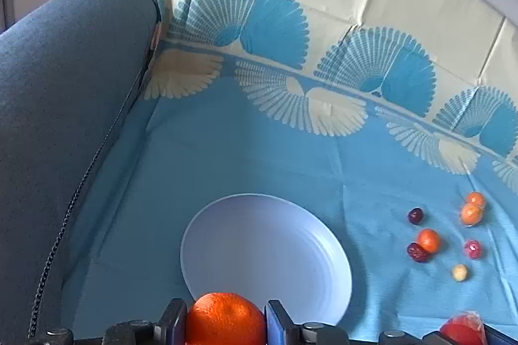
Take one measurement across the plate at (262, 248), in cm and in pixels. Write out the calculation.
Physical size ≈ 19.1 cm
Edge pixels: (183, 235), (350, 275)
Apparent size = √((350 − 183)² + (275 − 235)²) = 172 px
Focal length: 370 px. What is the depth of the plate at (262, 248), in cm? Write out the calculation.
Distance = focal length × physical size / apparent size = 370 × 19.1 / 172 = 41.1 cm
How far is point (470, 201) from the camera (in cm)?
54.8
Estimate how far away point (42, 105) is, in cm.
30.7
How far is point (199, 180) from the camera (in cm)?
46.4
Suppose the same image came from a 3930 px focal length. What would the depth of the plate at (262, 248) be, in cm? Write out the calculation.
Distance = focal length × physical size / apparent size = 3930 × 19.1 / 172 = 436.4 cm
